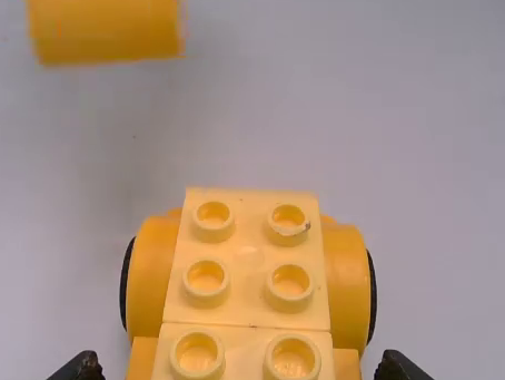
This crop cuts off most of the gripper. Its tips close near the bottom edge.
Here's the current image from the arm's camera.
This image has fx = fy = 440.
Could you work out the full three-part move from my fingertips to the yellow block located at [104, 5]?
Looks like 3 cm to the left, 7 cm up and 4 cm forward.
